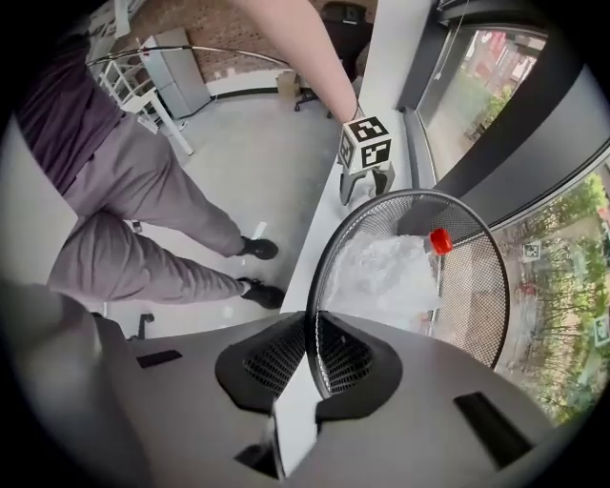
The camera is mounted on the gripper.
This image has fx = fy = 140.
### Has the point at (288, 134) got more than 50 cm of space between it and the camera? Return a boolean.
true

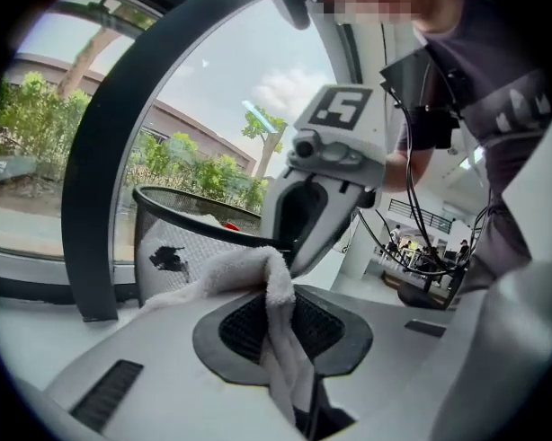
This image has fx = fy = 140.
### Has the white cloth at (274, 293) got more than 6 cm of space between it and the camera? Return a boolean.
true

